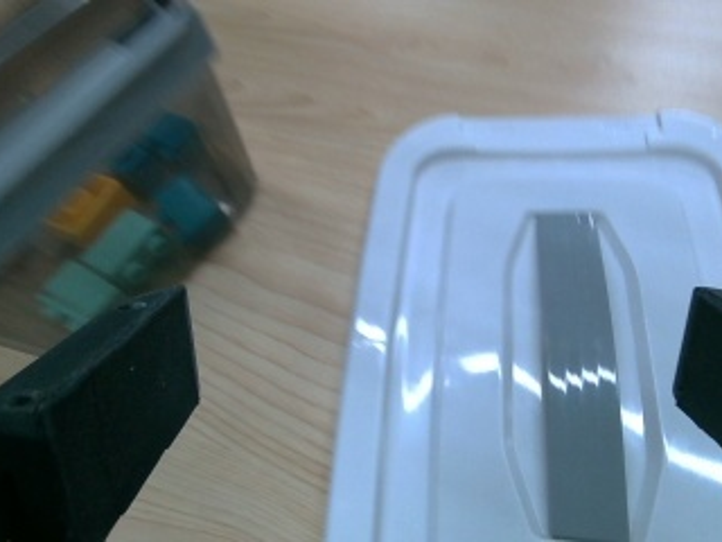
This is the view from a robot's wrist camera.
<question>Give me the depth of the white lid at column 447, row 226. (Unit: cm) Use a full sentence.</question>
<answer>In this image, the depth of the white lid at column 447, row 226 is roughly 22.0 cm.</answer>
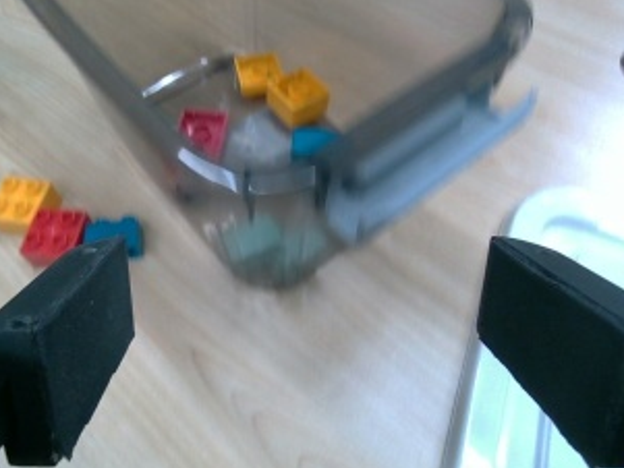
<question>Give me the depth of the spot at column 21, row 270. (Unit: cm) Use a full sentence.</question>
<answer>In this image, the depth of the spot at column 21, row 270 is roughly 25.5 cm.</answer>
